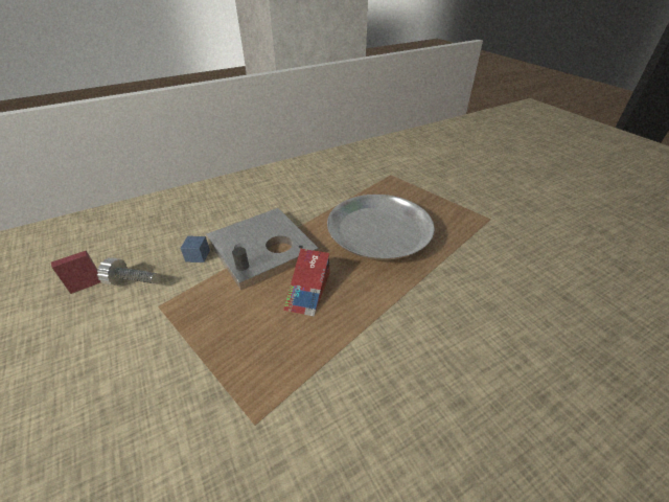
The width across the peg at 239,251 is 2 centimeters.
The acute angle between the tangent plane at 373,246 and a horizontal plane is 0°.
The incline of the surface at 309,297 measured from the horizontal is 26°.
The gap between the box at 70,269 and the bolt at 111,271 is 1 centimeter.
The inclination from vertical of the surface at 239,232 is 90°.
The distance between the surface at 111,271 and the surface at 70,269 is 5 centimeters.
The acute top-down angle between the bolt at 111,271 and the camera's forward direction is 77°.
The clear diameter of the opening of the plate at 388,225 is 17 centimeters.
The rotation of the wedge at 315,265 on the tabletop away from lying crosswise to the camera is 76°.
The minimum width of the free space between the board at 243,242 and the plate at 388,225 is 3 centimeters.
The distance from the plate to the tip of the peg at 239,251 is 3 centimeters.
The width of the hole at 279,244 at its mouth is 4 centimeters.
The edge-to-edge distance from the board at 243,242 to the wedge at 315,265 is 1 centimeter.
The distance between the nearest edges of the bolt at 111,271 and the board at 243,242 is 9 centimeters.
